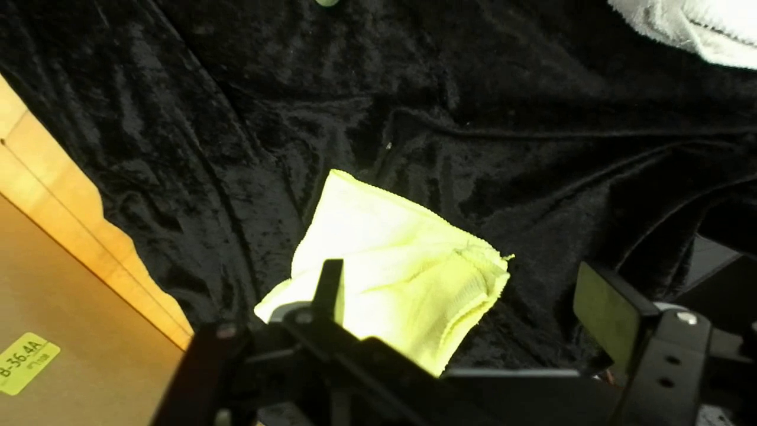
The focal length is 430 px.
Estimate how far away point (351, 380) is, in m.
0.09
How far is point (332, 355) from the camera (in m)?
0.09
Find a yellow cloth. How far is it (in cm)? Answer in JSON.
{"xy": [427, 276], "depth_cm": 30.8}
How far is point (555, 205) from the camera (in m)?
0.32
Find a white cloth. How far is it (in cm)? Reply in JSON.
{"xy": [708, 27], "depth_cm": 26.8}
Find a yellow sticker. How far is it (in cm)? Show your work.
Location: (30, 354)
Opposite edges: (9, 348), (35, 375)
Size in pixels = sqrt((35 - 9)^2 + (375 - 348)^2) = 37 px
Real size: about 2.7 cm
Depth = focal length * real size / size in pixels = 430 * 2.7 / 37 = 31.4 cm
